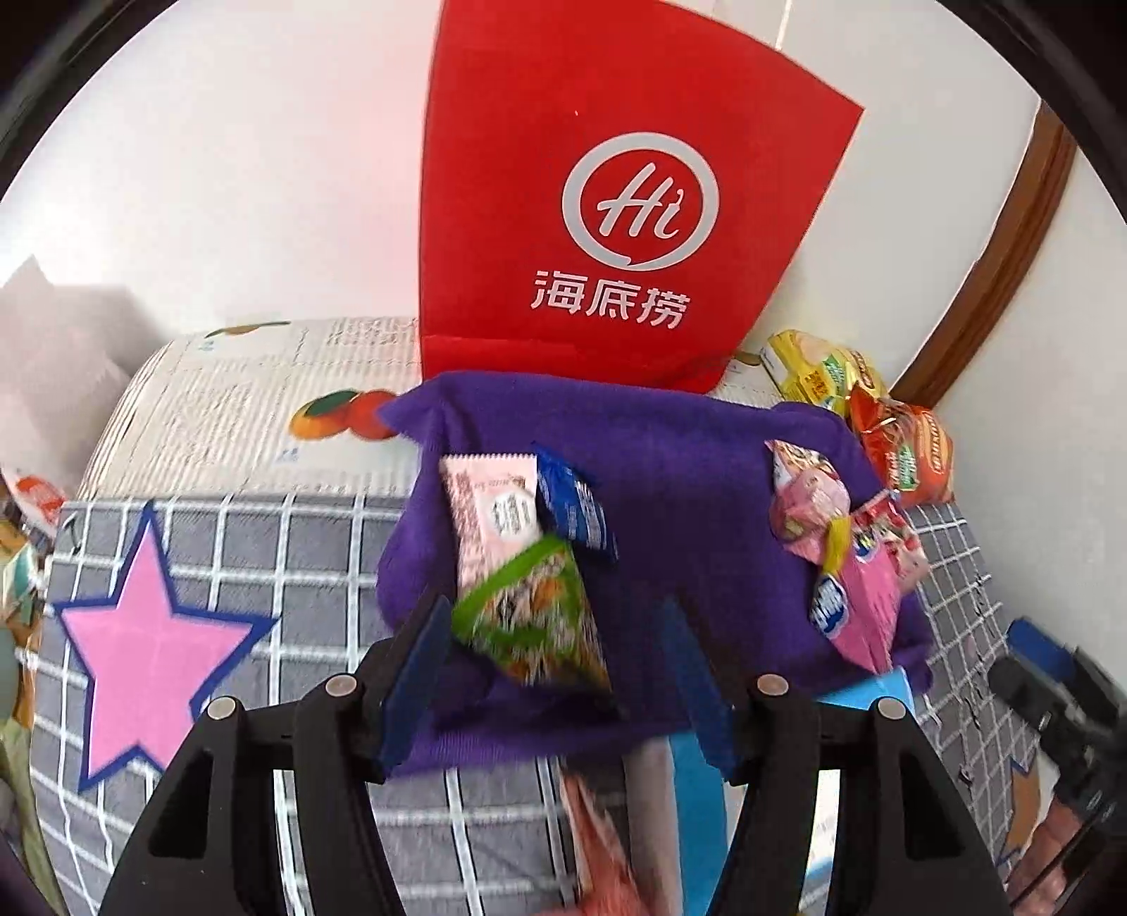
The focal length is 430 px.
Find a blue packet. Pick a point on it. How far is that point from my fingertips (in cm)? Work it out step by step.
Where the fingertips would meet: pixel (555, 601), depth ≈ 13.1 cm
Blue packet: pixel (575, 511), depth ≈ 20.9 cm
Ahead = object depth - fingertip depth = 20.9 - 13.1 = 7.8 cm
Right of the fingertips ≈ 1.0 cm
Down from the fingertips ≈ -2.4 cm
Straight-line distance = √(ahead² + right² + down²) = √(7.8² + 1.0² + (-2.4)²) = 8.2 cm
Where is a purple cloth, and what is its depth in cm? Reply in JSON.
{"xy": [677, 493], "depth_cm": 27.0}
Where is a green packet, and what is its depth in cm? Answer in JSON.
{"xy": [536, 620], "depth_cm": 17.2}
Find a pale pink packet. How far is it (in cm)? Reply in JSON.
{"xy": [494, 507], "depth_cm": 21.4}
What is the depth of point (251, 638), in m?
0.168
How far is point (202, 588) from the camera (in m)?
0.171
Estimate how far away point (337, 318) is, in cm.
31.8
